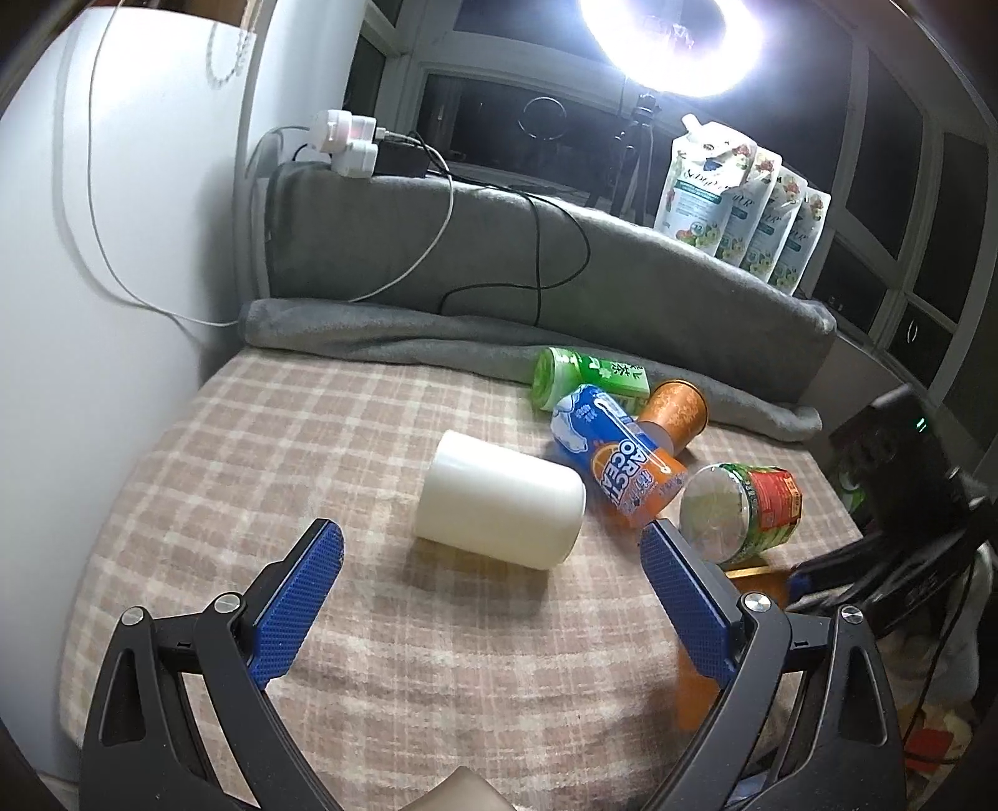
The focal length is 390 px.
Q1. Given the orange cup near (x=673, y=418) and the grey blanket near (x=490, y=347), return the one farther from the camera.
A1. grey blanket

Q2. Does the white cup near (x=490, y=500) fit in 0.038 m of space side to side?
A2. no

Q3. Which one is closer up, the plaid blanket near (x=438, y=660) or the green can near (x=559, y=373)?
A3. plaid blanket

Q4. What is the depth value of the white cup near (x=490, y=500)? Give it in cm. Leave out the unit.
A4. 22.0

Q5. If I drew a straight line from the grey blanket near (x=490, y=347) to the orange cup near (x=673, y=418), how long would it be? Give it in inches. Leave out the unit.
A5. 8.3

